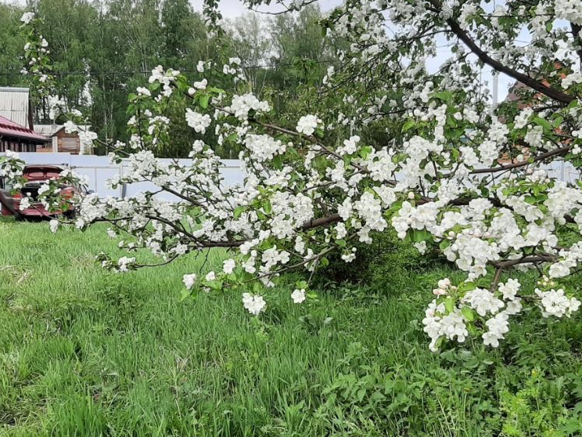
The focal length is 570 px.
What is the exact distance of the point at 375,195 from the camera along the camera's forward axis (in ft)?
7.86

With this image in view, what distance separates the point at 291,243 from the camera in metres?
2.96

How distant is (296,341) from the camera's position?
12.0 ft

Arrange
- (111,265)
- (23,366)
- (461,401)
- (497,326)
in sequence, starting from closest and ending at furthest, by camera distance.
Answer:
(497,326), (461,401), (23,366), (111,265)

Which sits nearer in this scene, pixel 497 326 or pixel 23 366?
pixel 497 326

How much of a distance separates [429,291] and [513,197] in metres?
2.81

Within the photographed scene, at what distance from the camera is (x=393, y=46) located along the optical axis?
13.5ft

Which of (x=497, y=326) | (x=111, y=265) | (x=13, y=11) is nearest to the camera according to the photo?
(x=497, y=326)

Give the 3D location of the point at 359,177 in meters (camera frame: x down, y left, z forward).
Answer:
(-0.19, -0.32, 2.62)

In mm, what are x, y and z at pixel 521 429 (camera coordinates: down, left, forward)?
(927, -1012, 2391)

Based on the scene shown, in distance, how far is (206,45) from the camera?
2576 cm

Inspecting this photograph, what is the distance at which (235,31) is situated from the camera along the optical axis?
29.9 metres

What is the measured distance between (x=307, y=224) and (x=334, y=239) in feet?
0.73

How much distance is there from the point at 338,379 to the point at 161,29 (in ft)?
94.4

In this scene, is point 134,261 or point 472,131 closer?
point 472,131

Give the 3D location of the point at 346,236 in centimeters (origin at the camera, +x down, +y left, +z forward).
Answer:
(9, -28, 280)

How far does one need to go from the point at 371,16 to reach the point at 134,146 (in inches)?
72.7

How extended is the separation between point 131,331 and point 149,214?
835mm

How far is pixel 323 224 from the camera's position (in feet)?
9.89

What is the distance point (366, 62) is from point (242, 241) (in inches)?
80.2

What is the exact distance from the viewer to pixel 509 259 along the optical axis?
2208mm

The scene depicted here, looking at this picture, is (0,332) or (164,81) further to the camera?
(0,332)

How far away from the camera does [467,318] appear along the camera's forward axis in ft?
5.63
